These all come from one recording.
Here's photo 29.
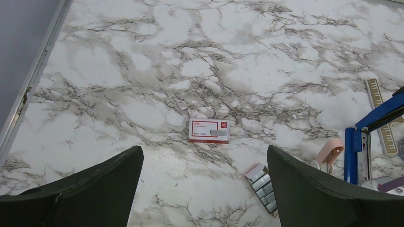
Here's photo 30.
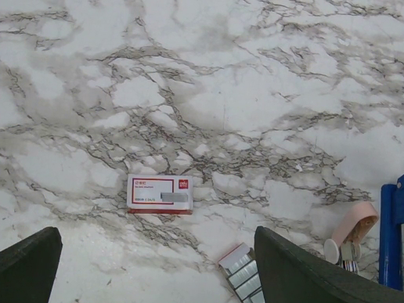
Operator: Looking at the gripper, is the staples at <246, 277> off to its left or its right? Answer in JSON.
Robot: {"value": "right"}
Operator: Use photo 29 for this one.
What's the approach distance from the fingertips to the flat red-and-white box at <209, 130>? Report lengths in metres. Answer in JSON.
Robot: {"value_m": 0.143}
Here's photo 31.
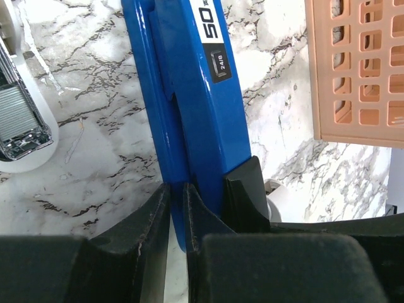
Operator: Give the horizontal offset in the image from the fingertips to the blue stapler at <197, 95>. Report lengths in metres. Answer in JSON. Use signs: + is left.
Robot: {"left_m": -0.010}
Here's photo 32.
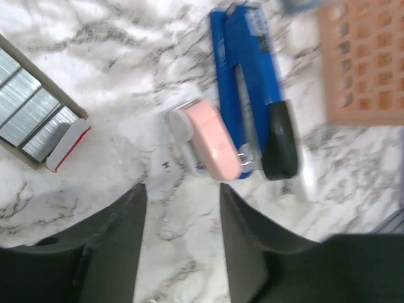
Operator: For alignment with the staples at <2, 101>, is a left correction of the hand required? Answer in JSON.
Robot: {"value": true}
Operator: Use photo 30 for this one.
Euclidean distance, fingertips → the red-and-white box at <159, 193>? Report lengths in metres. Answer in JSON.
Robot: {"value_m": 0.200}
